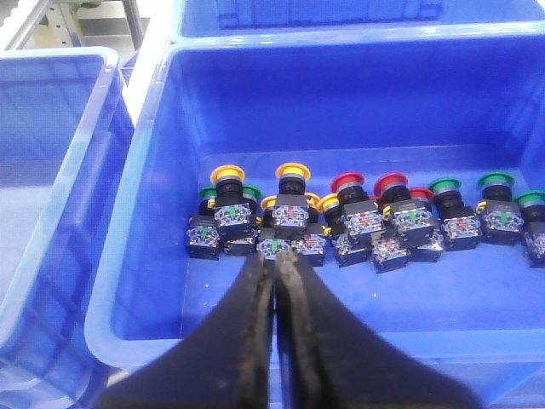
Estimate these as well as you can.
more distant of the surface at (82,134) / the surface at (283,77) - The surface at (283,77)
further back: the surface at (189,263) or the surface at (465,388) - The surface at (189,263)
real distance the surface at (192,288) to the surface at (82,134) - 7.2 inches
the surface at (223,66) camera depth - 17.6 inches
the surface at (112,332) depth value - 9.8 inches
